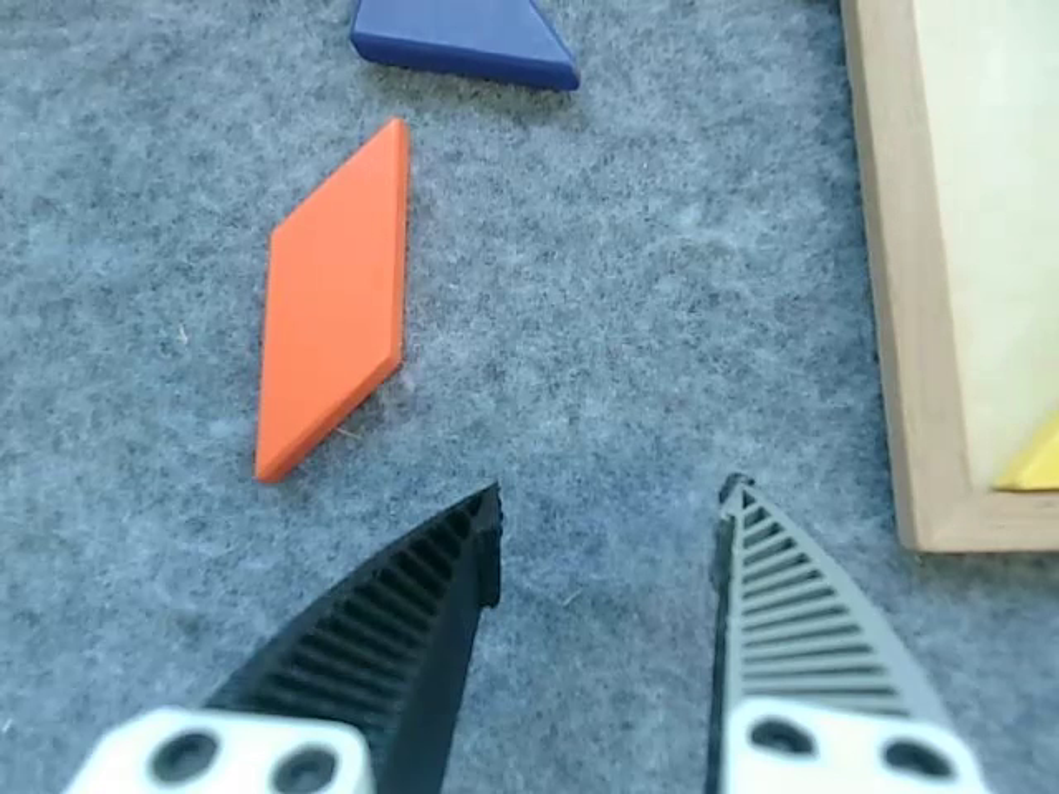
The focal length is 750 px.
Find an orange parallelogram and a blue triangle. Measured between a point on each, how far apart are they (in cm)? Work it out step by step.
Orange parallelogram: pixel (336, 260), depth ≈ 14.1 cm
Blue triangle: pixel (493, 40), depth ≈ 14.3 cm
Difference across the image ≈ 5.2 cm
Depth difference = 14.3 − 14.1 = 0.2 cm
Total distance = √(difference across the image² + depth difference²) = √(5.2² + 0.2²) = 5.2 cm
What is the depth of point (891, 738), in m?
0.070
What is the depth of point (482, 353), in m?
0.143
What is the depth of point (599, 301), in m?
0.142
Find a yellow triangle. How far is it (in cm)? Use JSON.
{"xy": [1035, 470], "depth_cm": 12.0}
